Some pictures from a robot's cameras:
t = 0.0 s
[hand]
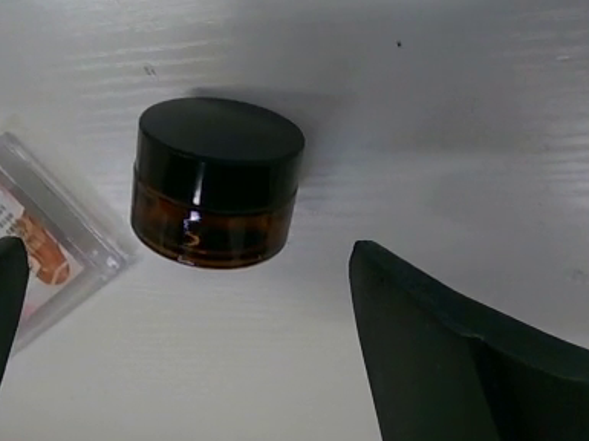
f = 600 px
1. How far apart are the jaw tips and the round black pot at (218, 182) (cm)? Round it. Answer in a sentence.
The straight-line distance between the gripper tips and the round black pot at (218, 182) is 2 centimetres.
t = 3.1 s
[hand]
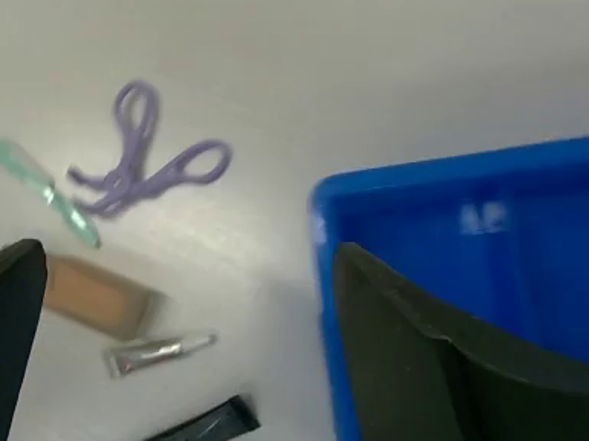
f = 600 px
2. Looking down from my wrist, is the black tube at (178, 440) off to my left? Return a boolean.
true
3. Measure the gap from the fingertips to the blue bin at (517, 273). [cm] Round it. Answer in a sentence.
The distance from the fingertips to the blue bin at (517, 273) is 26 centimetres.
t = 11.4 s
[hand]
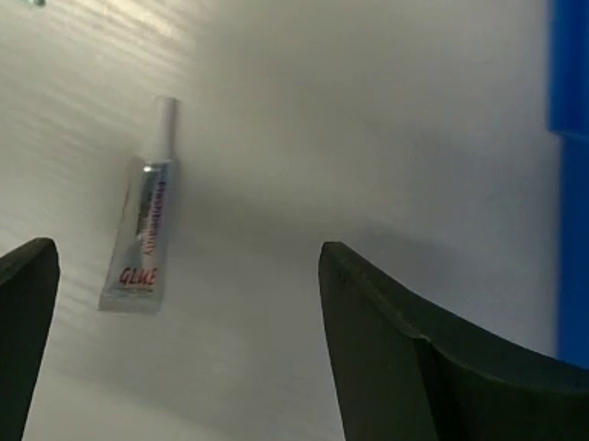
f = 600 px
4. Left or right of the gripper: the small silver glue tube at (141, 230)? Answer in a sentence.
The side of the gripper that the small silver glue tube at (141, 230) is on is the left.
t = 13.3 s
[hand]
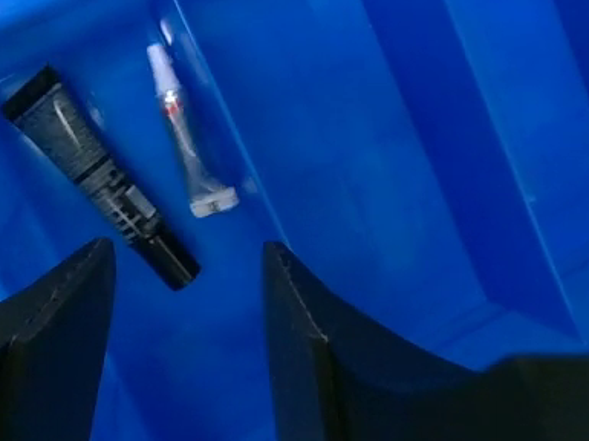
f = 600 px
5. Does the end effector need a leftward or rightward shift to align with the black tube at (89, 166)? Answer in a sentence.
Compared with the jaws, the black tube at (89, 166) is off to the left.
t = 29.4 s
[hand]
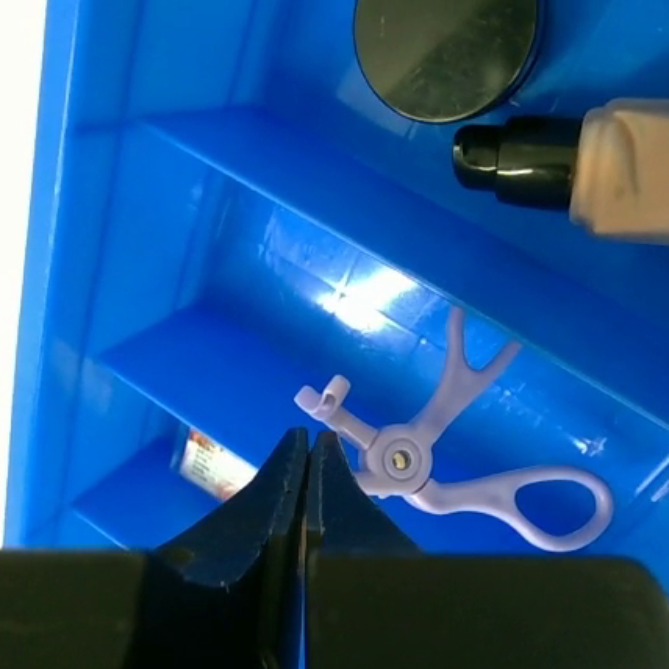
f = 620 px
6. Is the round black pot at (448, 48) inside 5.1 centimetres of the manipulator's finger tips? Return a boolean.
false
